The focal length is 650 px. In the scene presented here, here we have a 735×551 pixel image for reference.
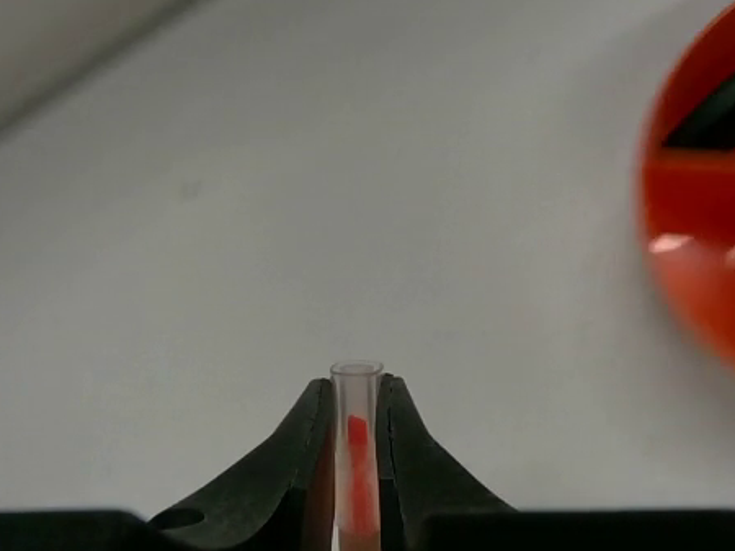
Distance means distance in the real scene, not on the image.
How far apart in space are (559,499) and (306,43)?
292 millimetres

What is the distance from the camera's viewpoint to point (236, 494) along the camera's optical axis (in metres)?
0.082

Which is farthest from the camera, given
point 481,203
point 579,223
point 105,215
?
point 105,215

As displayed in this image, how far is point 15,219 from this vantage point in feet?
1.571

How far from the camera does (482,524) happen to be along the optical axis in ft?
0.106

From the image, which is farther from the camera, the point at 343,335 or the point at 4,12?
the point at 4,12

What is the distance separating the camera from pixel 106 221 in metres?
0.441

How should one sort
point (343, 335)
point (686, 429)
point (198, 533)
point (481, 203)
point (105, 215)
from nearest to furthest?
point (198, 533) < point (686, 429) < point (481, 203) < point (343, 335) < point (105, 215)

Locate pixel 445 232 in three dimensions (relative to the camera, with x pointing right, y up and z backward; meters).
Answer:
(0.041, 0.022, -0.340)

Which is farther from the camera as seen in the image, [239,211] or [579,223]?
[239,211]

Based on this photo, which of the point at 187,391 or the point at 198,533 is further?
the point at 187,391

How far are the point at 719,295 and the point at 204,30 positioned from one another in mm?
345

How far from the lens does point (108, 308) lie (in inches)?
16.93

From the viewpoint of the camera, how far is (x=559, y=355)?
30.7 centimetres

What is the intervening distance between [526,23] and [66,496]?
15.94 inches

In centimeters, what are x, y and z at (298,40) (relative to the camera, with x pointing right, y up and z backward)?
(-4.2, 14.1, -39.6)

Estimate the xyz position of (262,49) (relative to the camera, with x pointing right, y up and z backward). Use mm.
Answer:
(-65, 139, -406)

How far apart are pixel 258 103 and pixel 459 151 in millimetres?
135

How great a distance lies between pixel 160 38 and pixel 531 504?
373 mm

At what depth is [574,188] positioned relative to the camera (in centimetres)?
31.6

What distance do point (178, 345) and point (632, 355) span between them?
0.864 feet

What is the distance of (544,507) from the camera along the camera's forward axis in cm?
30.0

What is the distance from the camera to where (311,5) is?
15.59 inches
